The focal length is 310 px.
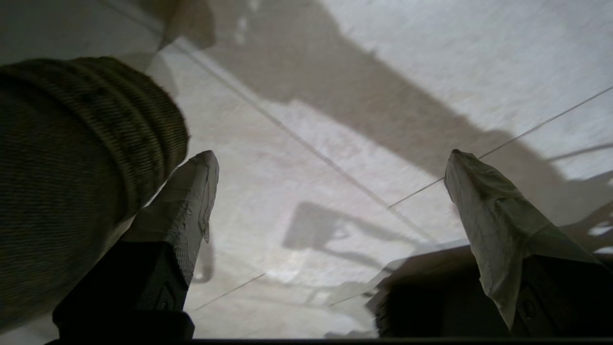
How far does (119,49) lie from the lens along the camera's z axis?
0.347m

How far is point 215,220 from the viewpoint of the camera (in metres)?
0.529

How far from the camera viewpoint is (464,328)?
53.3 centimetres

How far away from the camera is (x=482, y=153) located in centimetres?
41.1

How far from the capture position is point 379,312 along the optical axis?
633mm

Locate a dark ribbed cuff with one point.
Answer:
(72,158)

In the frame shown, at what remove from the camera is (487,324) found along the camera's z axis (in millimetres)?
511
